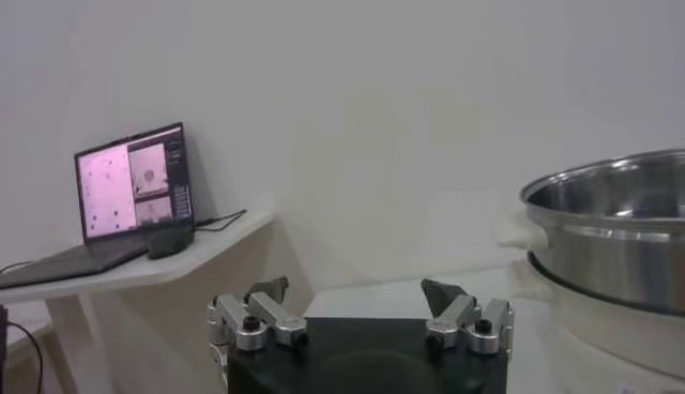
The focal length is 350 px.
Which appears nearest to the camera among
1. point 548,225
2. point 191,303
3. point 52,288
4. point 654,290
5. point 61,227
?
point 654,290

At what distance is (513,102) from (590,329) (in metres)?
0.482

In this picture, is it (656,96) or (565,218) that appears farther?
(656,96)

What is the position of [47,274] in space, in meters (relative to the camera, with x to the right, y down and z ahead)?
(-0.558, 0.142, 0.655)

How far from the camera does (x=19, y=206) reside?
1066mm

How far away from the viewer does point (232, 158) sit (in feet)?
2.804

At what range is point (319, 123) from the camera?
0.784 metres

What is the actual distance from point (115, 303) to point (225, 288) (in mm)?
381

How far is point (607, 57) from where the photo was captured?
0.621 m

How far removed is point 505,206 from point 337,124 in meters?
0.390

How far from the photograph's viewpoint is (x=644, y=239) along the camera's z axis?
10.03 inches

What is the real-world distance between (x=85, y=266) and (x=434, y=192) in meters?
0.690

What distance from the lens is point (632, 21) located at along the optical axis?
0.601m

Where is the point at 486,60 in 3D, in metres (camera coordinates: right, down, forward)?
(0.274, -0.266, 0.675)

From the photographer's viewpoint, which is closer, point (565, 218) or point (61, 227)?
point (565, 218)

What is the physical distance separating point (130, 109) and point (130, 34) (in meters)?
0.183

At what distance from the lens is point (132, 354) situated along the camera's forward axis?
103.8cm

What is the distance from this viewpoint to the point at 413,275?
783mm

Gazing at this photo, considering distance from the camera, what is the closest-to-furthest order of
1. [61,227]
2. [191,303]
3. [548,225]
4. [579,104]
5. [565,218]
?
[565,218] → [548,225] → [579,104] → [191,303] → [61,227]

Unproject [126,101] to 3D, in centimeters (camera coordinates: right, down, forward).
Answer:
(-56.4, -25.2, 90.5)

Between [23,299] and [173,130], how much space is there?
44.3cm

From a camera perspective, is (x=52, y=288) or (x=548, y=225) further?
(x=52, y=288)

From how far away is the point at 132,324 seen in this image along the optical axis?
3.329 feet
